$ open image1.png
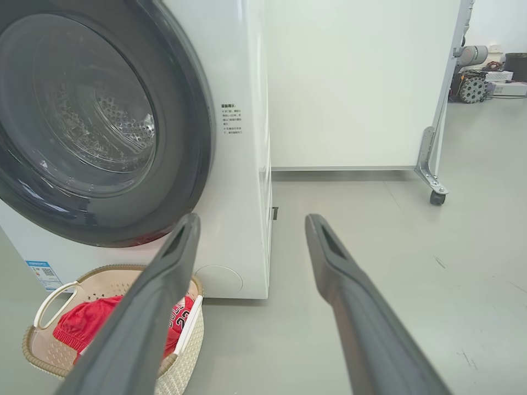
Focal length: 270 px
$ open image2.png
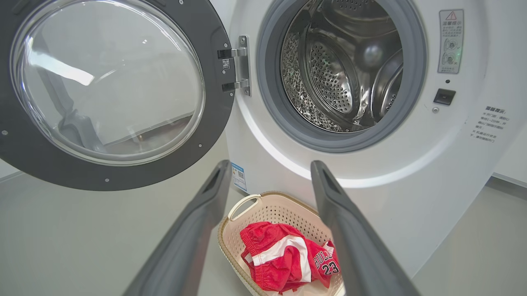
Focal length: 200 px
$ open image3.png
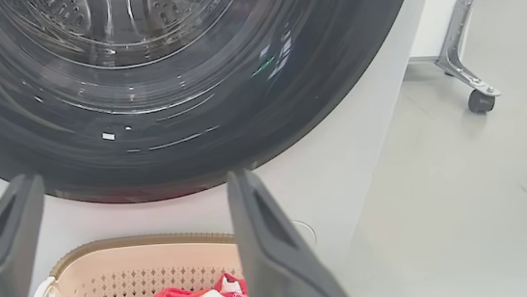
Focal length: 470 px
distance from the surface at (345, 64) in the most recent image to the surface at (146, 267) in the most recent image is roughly 32.3 cm
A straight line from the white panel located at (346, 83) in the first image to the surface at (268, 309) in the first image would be 78.5 cm long.
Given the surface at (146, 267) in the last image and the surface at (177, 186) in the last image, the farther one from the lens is the surface at (146, 267) in the last image.
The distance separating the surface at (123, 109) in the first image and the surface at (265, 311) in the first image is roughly 51.3 cm.
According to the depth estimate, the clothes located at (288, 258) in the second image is 42.3 cm from the camera.
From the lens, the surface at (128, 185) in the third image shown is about 46.7 cm away.
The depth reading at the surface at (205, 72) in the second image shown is 42.6 cm.
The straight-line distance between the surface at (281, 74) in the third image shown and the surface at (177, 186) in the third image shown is 15.1 cm.
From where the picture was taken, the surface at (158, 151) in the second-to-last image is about 36.8 cm away.
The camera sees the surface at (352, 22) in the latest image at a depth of 44.9 cm.
